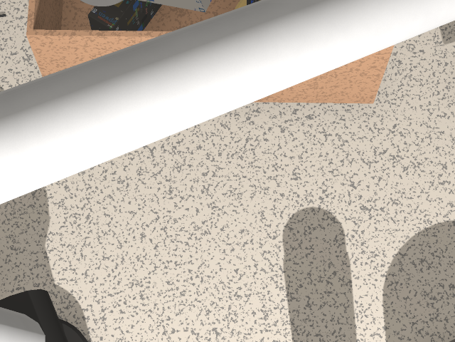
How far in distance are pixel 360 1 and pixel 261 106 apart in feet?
1.759

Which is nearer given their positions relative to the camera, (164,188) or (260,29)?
(260,29)

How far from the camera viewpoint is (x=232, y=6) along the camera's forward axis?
1283mm

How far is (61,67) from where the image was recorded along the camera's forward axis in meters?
1.159

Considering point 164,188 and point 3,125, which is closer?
point 3,125

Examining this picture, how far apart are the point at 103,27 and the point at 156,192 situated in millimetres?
196

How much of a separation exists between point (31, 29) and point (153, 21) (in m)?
0.222

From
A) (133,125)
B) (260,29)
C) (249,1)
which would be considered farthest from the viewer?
(249,1)

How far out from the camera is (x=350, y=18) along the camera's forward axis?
707 millimetres

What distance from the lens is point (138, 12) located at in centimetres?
122.0

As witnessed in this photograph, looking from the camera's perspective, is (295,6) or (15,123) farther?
(295,6)

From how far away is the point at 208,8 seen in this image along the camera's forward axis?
128.2 cm

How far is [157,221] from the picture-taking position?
1.198 m

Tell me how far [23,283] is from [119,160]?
6.97 inches

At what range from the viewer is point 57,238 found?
3.907 ft

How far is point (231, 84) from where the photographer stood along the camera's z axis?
66.4 cm

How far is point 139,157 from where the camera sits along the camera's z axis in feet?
4.012

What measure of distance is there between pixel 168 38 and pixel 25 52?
0.642 metres

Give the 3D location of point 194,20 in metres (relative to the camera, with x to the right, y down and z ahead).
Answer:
(-0.040, -0.182, 1.277)

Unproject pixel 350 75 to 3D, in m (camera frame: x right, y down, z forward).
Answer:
(0.136, -0.106, 1.170)

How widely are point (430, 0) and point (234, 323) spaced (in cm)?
52.6

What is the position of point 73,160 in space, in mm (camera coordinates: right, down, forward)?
(-90, -6, 618)

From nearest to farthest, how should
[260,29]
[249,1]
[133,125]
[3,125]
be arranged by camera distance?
[3,125]
[133,125]
[260,29]
[249,1]
